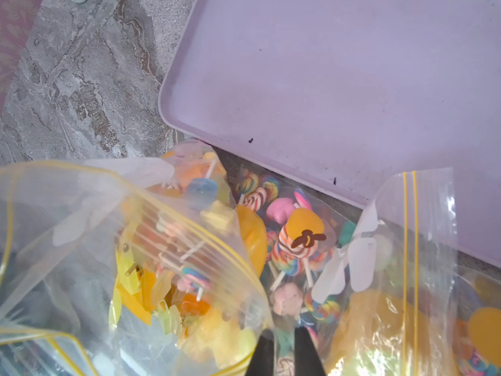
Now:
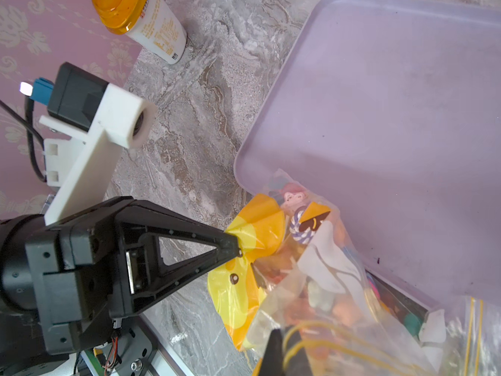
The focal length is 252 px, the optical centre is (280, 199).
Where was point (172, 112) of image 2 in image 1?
[86, 59]
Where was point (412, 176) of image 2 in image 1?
[365, 75]
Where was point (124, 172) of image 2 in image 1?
[36, 140]
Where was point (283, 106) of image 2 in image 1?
[212, 24]
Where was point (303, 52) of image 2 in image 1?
out of view
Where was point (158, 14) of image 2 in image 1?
out of view
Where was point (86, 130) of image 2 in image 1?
moved
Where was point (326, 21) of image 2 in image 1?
out of view
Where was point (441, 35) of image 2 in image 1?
out of view
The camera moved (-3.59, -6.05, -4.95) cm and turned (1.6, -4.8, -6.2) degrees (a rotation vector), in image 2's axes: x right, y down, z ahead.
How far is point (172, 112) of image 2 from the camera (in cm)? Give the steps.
Match in image 1: (86, 59)
Lens distortion: small, but non-square pixels can throw off triangulation
Depth by eye ~ 42.1 cm
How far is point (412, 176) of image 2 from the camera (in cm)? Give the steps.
Match in image 1: (365, 75)
Lens distortion: small, but non-square pixels can throw off triangulation
Depth by eye ~ 25.7 cm
